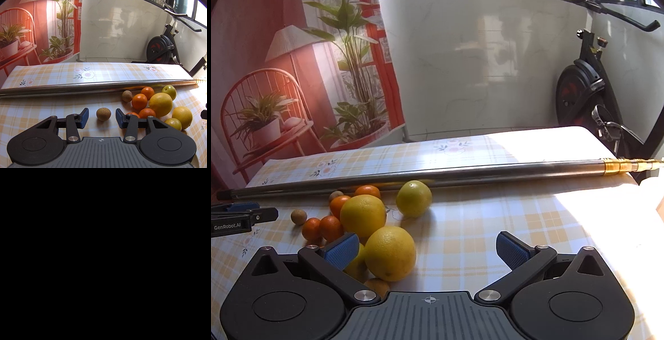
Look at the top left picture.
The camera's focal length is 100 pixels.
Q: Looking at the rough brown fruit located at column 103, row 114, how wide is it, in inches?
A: about 1.1 inches
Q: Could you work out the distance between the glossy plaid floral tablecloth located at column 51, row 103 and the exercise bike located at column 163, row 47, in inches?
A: about 49.3 inches
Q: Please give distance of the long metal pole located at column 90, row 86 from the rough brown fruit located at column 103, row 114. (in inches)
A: about 2.9 inches
